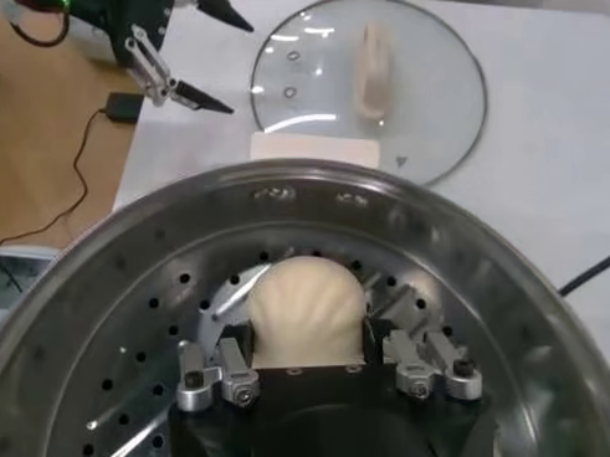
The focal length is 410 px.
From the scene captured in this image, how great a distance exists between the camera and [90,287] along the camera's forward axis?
0.721ft

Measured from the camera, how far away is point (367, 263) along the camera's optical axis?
0.262m

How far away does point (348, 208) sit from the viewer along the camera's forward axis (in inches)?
9.68

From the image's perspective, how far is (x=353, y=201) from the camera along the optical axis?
0.242 meters

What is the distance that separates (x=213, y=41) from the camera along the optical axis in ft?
1.717

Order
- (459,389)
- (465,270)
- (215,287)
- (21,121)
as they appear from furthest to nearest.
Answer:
1. (21,121)
2. (215,287)
3. (465,270)
4. (459,389)

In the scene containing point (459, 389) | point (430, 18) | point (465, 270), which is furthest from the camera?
point (430, 18)

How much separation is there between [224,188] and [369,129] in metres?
0.290

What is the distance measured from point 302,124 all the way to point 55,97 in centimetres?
140.6

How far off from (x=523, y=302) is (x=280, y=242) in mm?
138

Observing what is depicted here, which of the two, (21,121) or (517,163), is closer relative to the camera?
(517,163)

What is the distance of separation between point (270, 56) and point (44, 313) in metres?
0.406

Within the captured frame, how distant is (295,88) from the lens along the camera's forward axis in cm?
48.7

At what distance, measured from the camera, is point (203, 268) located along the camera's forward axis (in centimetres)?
25.6

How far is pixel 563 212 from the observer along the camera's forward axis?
45.4 centimetres

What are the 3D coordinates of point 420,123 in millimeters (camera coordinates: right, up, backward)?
(132, 120, -477)

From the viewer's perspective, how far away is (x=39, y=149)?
1391mm

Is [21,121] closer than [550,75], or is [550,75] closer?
[550,75]

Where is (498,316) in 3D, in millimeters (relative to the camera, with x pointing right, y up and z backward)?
(104, -47, -222)

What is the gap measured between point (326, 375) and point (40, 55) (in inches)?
73.40

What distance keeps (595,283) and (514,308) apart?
29.3cm

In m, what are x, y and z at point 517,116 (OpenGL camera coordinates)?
(0.249, 0.132, -0.491)

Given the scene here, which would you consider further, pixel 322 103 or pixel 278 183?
pixel 322 103
